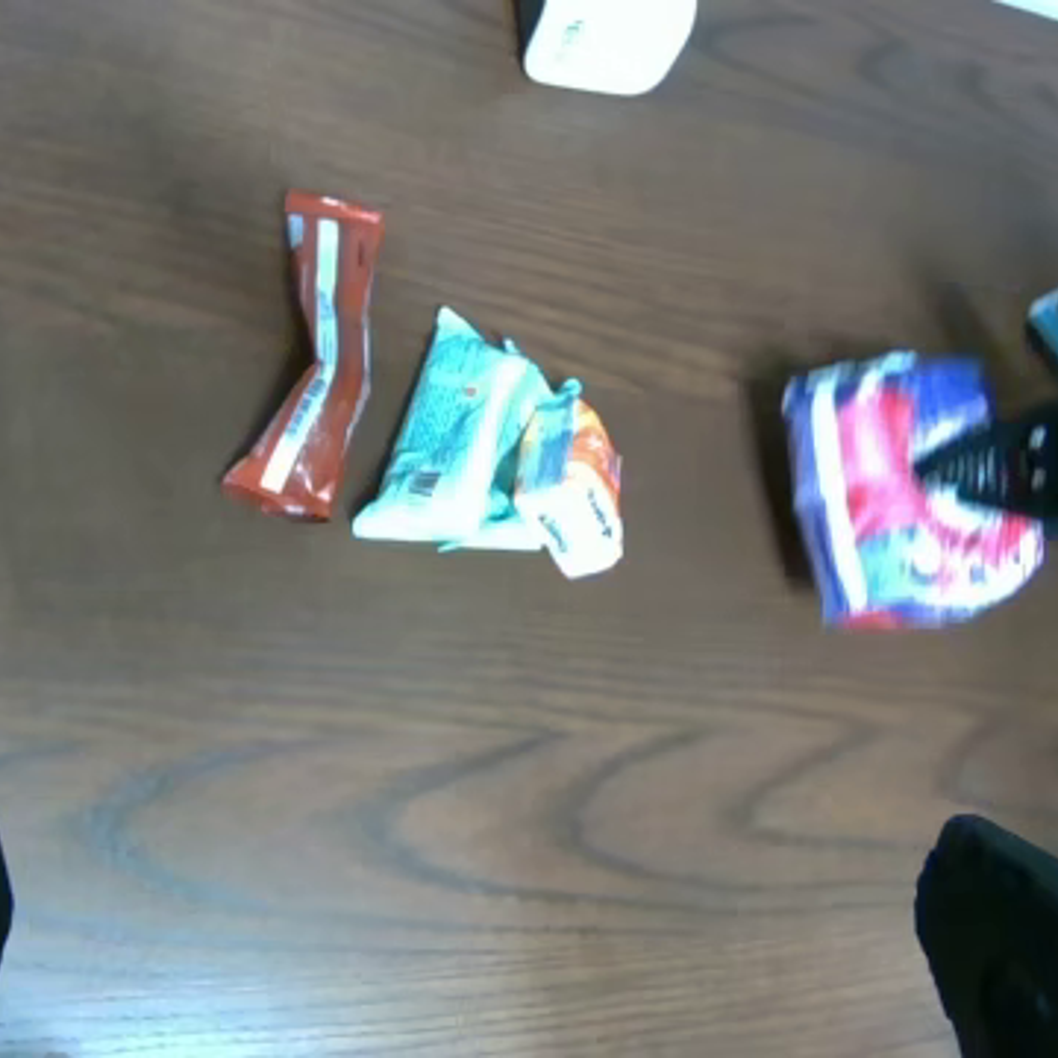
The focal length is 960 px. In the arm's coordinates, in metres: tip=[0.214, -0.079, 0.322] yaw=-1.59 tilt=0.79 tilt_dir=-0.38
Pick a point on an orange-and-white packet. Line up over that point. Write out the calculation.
Orange-and-white packet: at (568, 459)
Spot straight below the gripper: (183, 811)
Error right in the picture ~ 0.149 m
Error up in the picture ~ 0.156 m
Picture right, in the arm's axes = (cos(yaw), sin(yaw)) = (cos(-1.59), sin(-1.59)) = (-0.019, -1.000)
Picture up, in the arm's axes = (-sin(yaw), cos(yaw)) = (1.000, -0.019)
Move = error right * picture right + error up * picture up = 0.149 * (-0.019, -1.000) + 0.156 * (1.000, -0.019) = (0.153, -0.152) m
Goal = tip + move = (0.214, -0.079) + (0.153, -0.152) = (0.367, -0.231) m
Length of the move = sqrt(0.153**2 + (-0.152)**2) = 0.216 m
Already lined up (within 0.02 m)? 0.216 >= 0.02, so no
